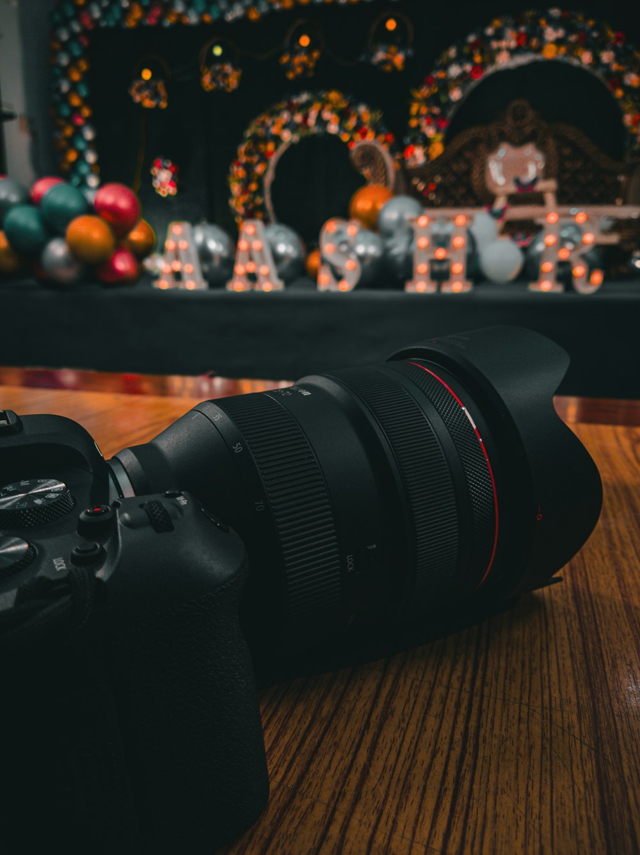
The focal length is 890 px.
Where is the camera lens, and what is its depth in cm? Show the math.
Position in the image: (390, 481)
Endpoints: (137, 492), (588, 457)
Size in the image = √((588 − 137)² + (492 − 457)²) = 452 px
Actual size ≈ 15.8 cm
Depth = focal length × actual size / size in the image = 890 × 15.8 / 452 = 31.1 cm
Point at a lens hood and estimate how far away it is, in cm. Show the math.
Position in the image: (525, 437)
Endpoints: (482, 329), (571, 555)
Size in the image = √((571 − 482)² + (555 − 329)²) = 243 px
Actual size ≈ 8.6 cm
Depth = focal length × actual size / size in the image = 890 × 8.6 / 243 = 31.5 cm
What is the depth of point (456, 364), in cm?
32.9
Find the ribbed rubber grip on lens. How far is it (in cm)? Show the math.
Position in the image: (294, 508)
Endpoints: (262, 393), (330, 627)
Size in the image = √((330 − 262)² + (627 − 393)²) = 244 px
Actual size ≈ 8.2 cm
Depth = focal length × actual size / size in the image = 890 × 8.2 / 244 = 29.9 cm
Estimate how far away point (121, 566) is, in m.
0.255
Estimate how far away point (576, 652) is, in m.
0.315
